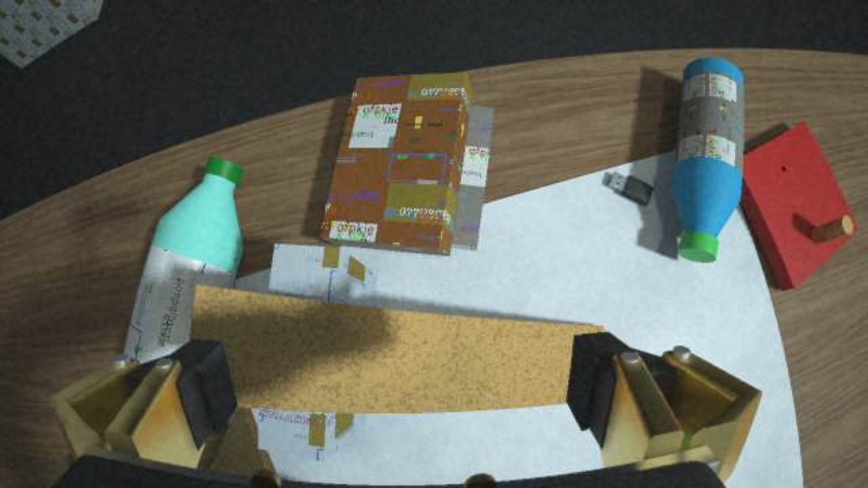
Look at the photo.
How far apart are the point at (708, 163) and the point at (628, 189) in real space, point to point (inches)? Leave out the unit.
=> 2.6
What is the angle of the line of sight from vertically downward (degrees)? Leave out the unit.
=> 13
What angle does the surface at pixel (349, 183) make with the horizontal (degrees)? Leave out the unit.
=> 12
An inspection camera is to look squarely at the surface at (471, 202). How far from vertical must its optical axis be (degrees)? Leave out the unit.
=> 0
